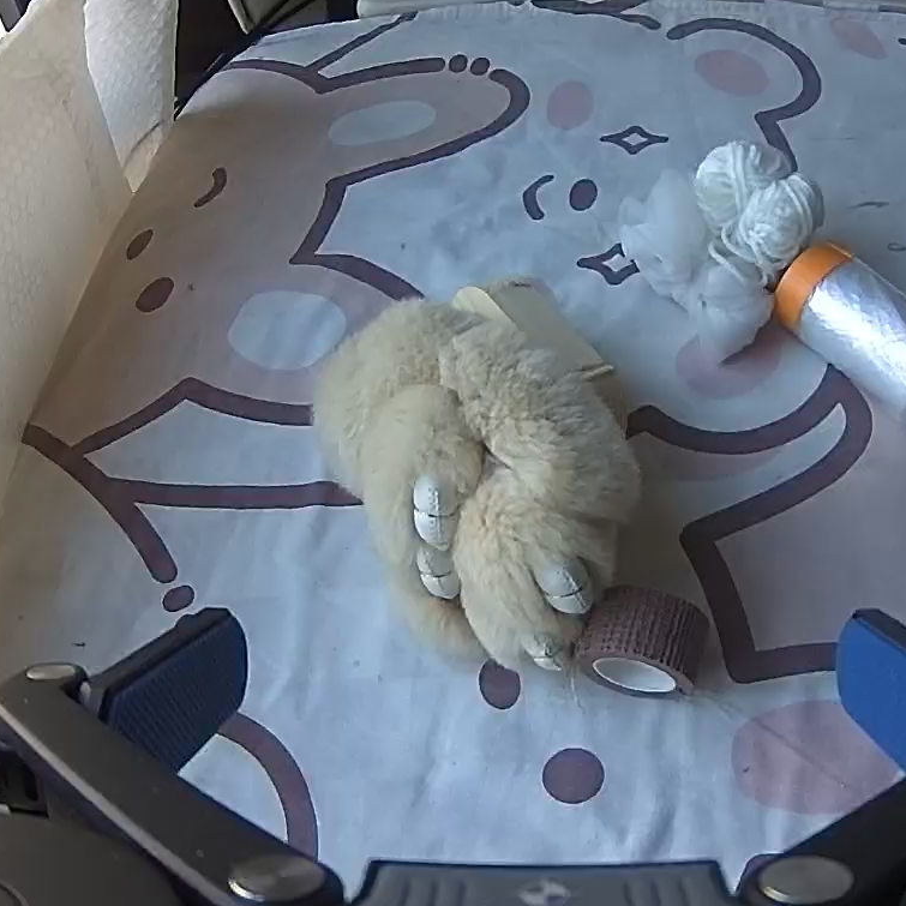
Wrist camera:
From a fixed spot the same distance from both, which of the tape roll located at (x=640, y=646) or the plush toy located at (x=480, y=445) would need more zoom to fill the frame?
The tape roll.
From the viewpoint of someone looking back toward the camera, is the plush toy right of the tape roll?
Yes.
If a slot were cut just big enough for the tape roll to pass through lying flat, could the plush toy also pass through it?
No.
In Hebrew reading order, which of the tape roll or the plush toy would be read last?
The plush toy.
